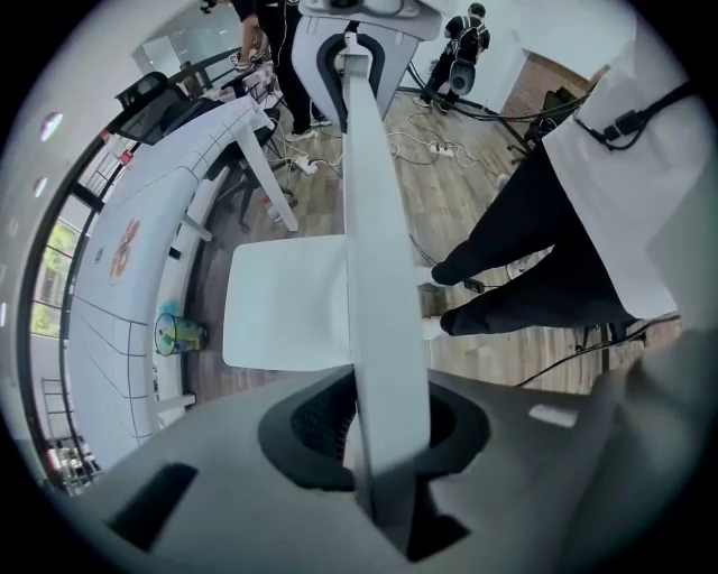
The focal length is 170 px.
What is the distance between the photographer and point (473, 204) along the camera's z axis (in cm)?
110.6

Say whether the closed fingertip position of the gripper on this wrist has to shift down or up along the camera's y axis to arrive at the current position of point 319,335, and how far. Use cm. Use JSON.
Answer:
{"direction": "down", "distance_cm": 8.1}

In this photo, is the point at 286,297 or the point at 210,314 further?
the point at 210,314

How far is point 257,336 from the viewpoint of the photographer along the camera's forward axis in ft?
1.398

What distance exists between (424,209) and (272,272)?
1.044m

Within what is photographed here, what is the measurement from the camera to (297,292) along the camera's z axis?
18.37 inches

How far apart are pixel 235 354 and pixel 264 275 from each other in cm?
25.8

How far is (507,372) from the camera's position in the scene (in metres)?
0.786

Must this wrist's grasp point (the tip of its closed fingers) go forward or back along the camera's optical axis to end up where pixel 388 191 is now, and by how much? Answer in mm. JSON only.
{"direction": "back", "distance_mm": 33}

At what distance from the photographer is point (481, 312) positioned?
0.501 meters

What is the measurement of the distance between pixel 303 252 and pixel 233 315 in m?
0.292

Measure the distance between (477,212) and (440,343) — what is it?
3.312 ft

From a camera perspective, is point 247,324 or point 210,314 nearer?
point 247,324

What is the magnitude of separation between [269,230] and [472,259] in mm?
1162

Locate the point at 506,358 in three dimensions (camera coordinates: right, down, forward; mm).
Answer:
(884, 449, 810)

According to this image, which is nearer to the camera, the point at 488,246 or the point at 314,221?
the point at 488,246

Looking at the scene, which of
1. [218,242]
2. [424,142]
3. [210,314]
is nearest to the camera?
[210,314]

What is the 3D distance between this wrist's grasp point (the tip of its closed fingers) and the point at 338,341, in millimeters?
339

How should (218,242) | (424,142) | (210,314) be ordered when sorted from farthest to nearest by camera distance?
(424,142) > (218,242) > (210,314)

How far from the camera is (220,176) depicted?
3.445 ft

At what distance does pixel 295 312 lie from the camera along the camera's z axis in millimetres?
450

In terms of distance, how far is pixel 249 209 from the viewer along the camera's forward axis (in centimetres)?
107.7

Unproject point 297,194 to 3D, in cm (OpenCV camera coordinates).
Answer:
(-47.4, -66.6, 110.5)

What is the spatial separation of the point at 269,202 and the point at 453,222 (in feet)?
3.917

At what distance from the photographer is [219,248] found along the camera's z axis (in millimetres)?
990

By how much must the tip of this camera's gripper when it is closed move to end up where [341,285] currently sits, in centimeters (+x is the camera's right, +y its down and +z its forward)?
(-6.8, -5.4, 36.2)

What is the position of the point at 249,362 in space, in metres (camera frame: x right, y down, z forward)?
(-0.326, 0.223, 0.410)
